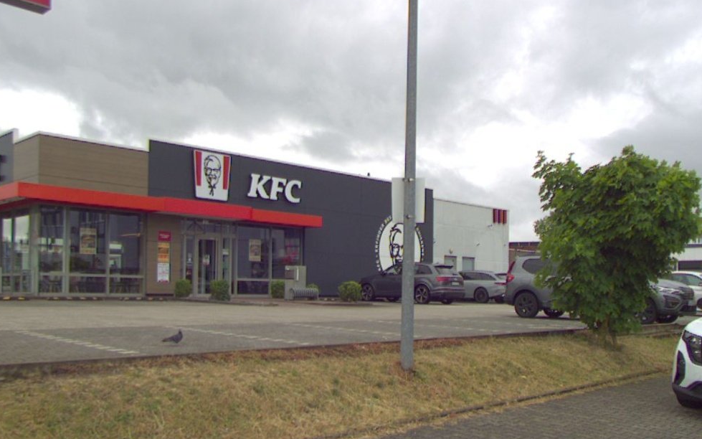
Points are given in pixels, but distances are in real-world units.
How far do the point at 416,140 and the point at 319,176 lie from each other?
23.9 m

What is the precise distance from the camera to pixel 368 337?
33.0ft

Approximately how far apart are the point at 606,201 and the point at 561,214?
2.23 feet

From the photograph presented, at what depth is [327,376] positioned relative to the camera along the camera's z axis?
721 cm

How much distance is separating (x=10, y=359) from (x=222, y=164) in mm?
22306

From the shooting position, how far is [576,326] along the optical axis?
14.4 m

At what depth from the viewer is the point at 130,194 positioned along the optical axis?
24.0 metres

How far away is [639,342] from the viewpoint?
1262 cm

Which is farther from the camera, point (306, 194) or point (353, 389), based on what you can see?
point (306, 194)

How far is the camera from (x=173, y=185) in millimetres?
26540

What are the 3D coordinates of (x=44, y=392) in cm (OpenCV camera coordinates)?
(-237, 128, 528)

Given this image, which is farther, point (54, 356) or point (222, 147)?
point (222, 147)

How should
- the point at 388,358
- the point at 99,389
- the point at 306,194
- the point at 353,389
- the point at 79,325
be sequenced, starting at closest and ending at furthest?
the point at 99,389 < the point at 353,389 < the point at 388,358 < the point at 79,325 < the point at 306,194

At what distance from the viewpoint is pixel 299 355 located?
7552mm

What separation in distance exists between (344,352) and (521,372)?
259 cm

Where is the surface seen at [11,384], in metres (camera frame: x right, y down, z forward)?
(-2.64, 1.23, 5.29)

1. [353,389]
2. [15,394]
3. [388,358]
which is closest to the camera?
[15,394]

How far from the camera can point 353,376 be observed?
7486 millimetres

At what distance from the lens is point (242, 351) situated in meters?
7.07

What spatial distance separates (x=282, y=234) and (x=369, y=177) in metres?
5.02

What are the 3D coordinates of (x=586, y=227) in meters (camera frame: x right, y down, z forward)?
(3.61, 0.13, 11.28)

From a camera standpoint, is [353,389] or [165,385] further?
[353,389]

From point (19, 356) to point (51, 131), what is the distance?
18.8 metres
